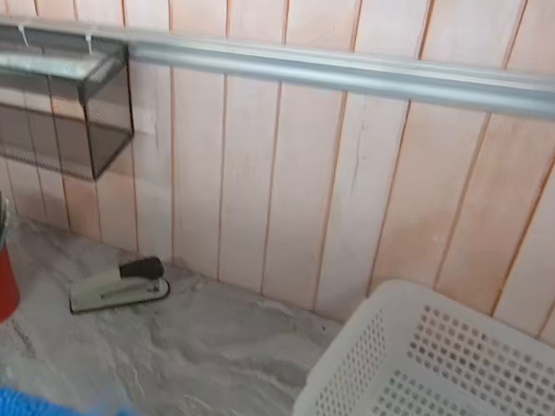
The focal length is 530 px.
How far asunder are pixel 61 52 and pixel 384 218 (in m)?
0.453

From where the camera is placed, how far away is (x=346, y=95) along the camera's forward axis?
0.655m

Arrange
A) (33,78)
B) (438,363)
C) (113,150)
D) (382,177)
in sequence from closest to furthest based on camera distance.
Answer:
(33,78) → (113,150) → (382,177) → (438,363)

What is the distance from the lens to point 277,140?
0.710m

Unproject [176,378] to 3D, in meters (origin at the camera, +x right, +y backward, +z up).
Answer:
(-0.140, -0.726, -0.214)

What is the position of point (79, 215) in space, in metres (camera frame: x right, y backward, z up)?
(-0.342, -0.876, -0.016)

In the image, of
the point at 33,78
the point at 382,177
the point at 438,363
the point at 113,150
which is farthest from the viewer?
the point at 438,363

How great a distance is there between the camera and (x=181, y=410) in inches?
27.26

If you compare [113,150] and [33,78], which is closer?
[33,78]

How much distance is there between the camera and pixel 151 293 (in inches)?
31.76

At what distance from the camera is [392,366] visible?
77.3 centimetres

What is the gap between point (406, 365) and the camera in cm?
77.8

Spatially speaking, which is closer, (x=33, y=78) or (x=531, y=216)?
(x=33, y=78)

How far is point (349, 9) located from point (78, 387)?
55.2 cm

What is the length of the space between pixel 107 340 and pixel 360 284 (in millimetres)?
360

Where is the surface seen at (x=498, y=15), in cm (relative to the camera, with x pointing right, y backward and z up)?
(19.9, -57.7, 17.5)

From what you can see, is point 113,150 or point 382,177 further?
point 382,177

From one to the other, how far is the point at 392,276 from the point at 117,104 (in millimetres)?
426

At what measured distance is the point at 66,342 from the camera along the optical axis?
73.9cm

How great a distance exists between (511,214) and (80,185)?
1.939 ft

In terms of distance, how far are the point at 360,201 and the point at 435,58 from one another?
0.631 ft

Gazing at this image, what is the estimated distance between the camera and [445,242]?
0.736m

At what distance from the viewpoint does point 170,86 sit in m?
0.700
